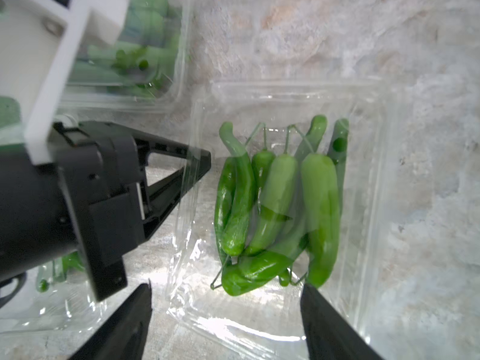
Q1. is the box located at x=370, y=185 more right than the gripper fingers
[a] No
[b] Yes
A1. [b]

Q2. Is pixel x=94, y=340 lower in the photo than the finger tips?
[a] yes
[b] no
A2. [a]

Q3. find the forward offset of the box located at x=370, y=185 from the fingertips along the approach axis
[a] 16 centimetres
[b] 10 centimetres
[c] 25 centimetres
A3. [b]

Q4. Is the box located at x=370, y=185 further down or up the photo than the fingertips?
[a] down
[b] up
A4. [b]

